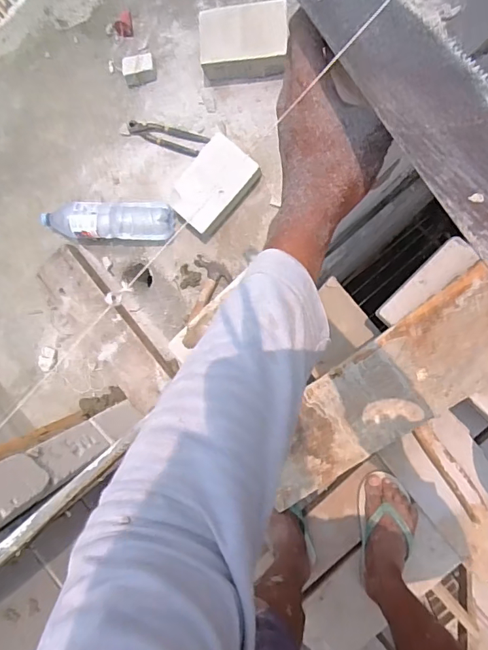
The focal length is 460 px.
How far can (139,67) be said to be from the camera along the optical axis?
3.568 feet

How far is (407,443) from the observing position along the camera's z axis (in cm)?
95.9

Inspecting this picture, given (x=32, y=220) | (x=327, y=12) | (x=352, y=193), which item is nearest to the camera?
(x=327, y=12)

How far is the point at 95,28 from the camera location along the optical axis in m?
1.145

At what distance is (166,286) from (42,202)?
0.398m

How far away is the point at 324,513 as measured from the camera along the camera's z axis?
3.305 ft

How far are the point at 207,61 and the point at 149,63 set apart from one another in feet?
0.509

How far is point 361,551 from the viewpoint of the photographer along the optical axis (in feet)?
3.307

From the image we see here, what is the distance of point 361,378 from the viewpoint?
85.5 cm

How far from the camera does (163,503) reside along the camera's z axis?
0.784ft

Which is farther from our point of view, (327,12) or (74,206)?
(74,206)

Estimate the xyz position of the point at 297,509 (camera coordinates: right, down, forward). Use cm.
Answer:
(11.6, 40.4, 99.9)

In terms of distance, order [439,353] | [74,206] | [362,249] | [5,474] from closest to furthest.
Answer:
[5,474]
[439,353]
[362,249]
[74,206]

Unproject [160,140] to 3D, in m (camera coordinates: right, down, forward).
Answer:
(-0.204, -0.452, 1.118)

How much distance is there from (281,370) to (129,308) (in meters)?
0.935

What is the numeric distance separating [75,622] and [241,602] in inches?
3.03

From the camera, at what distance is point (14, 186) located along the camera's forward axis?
46.66 inches

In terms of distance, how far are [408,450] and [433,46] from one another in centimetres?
84.1

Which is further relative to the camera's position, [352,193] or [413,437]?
[413,437]

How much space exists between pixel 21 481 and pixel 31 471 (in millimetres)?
33

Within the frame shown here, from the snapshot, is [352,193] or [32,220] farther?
[32,220]

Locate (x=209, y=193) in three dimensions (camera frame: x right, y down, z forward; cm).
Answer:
(-8.0, -30.0, 104.0)

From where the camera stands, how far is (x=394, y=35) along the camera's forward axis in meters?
0.282
